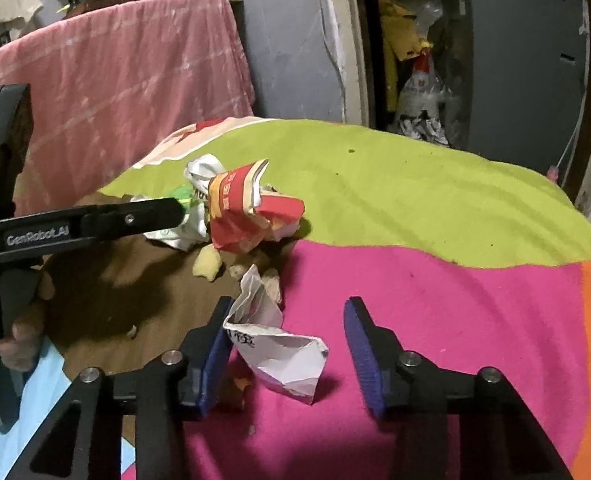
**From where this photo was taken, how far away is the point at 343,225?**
approximately 0.173 metres

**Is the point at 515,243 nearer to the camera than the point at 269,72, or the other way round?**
the point at 515,243

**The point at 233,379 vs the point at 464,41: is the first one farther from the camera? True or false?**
false

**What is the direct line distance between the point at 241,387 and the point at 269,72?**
approximately 0.697 metres

